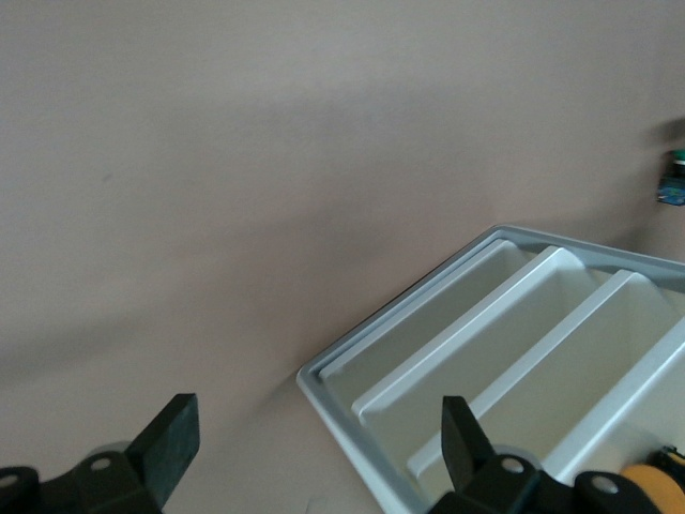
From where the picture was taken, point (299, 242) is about 36 cm away.
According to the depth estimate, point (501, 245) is 46 cm from the camera.
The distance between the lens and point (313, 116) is 34 cm.
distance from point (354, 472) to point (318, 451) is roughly 6 cm
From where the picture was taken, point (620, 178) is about 58 cm away.
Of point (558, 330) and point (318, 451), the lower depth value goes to point (558, 330).
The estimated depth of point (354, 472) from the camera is 46 cm.
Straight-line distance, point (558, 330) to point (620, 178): 38 cm.
